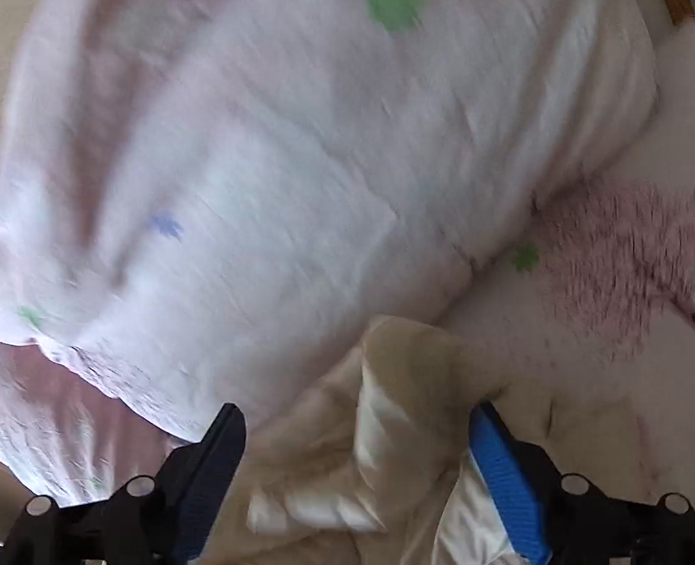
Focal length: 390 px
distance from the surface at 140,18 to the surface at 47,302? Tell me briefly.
Estimated: 15.2 cm.
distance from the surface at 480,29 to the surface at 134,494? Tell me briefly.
Estimated: 18.0 cm.
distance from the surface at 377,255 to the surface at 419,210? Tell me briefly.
Estimated: 2.8 cm.
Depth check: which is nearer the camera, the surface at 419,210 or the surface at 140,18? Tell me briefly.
The surface at 140,18 is in front.
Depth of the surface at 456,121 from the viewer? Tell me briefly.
Close to 14.0 cm.
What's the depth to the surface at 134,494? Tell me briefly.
6.4 cm from the camera.
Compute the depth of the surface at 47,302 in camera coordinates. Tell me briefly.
16.1 cm from the camera.
